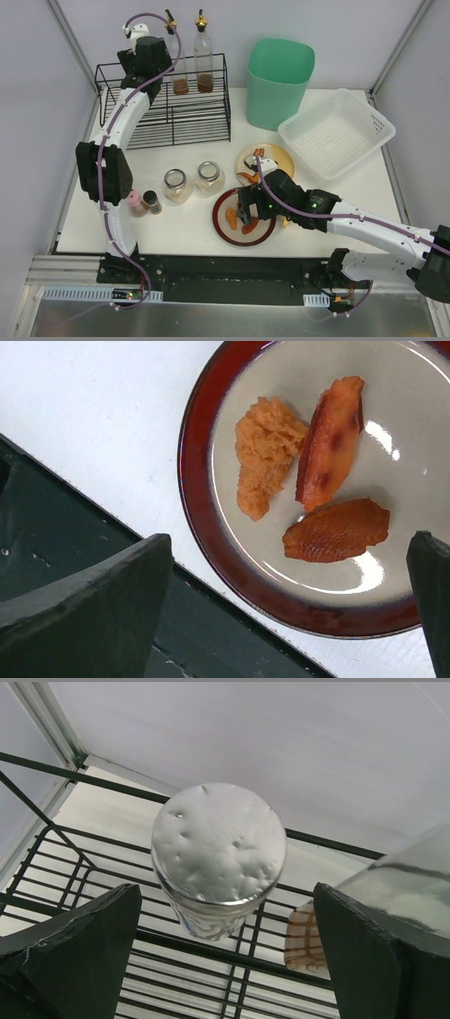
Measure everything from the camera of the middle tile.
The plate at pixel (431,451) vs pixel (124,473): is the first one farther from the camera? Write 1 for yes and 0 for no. 0
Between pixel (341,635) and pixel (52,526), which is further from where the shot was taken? pixel (52,526)
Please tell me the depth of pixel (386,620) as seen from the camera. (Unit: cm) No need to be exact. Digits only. 23
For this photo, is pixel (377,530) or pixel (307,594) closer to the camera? pixel (377,530)
